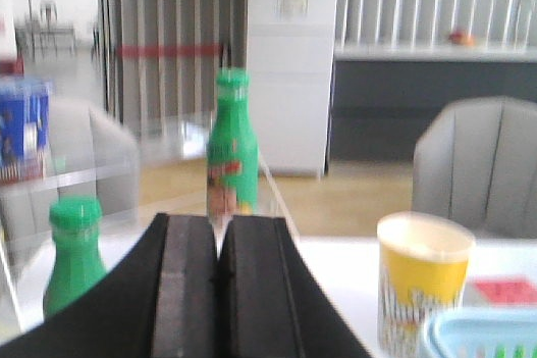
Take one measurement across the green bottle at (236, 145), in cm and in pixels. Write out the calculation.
Real span ≈ 6.1 cm
Opposite edges: (208, 145), (257, 145)
Apparent span = 257 − 208 = 49 px
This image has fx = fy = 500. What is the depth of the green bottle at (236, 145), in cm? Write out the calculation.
Distance = focal length × real span / apparent span = 500 × 6.1 / 49 = 62.2 cm
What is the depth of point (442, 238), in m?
0.679
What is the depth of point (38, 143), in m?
0.543
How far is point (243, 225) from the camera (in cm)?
10.7
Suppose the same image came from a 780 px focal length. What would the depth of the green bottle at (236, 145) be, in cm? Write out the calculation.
Distance = focal length × real span / apparent span = 780 × 6.1 / 49 = 97.1 cm
